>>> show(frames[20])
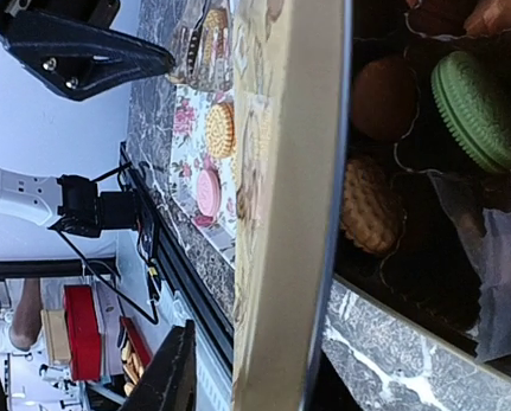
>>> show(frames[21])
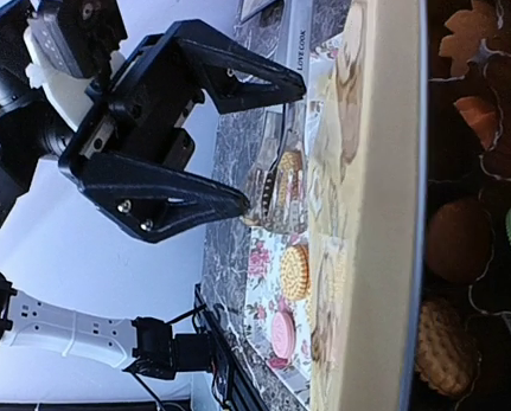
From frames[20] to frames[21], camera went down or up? Up
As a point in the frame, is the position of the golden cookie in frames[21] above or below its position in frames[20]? Below
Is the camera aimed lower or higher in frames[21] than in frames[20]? Higher
